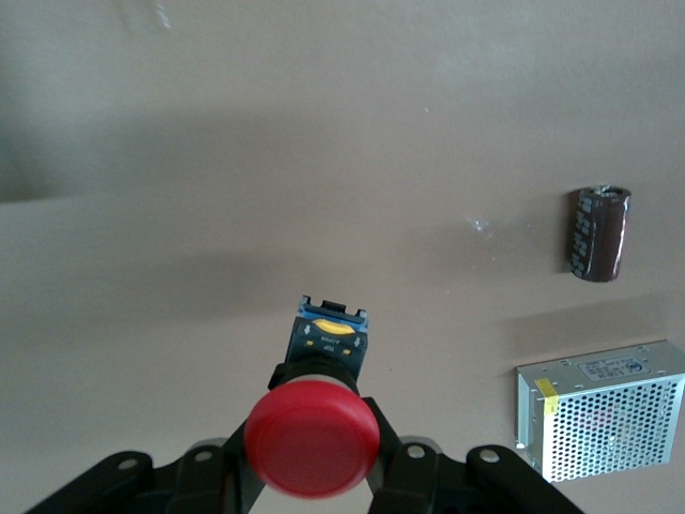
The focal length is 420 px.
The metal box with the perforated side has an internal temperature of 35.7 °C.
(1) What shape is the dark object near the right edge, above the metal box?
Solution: It is a cylinder.
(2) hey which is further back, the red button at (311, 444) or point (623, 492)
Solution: point (623, 492)
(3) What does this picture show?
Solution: It shows a red push button by a black gripper, with a dark cylindrical component and a perforated metal box on a plain gray surface.
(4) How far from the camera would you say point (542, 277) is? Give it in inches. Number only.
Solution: 12.2
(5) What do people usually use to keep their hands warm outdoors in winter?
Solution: Gloves or mittens
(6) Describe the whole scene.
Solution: A red emergency-stop style button with a dark contact block behind it is at the bottom center, between black gripper parts. On the right, a dark cylindrical component and a silver metal box with a perforated side rest on a plain grayish surface. Soft shadows fall across the surface.
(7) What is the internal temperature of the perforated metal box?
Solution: Its internal temperature is 35.7 °C.
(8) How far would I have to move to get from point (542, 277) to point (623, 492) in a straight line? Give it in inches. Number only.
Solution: 11.2
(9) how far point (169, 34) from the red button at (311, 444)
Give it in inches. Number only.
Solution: 9.1
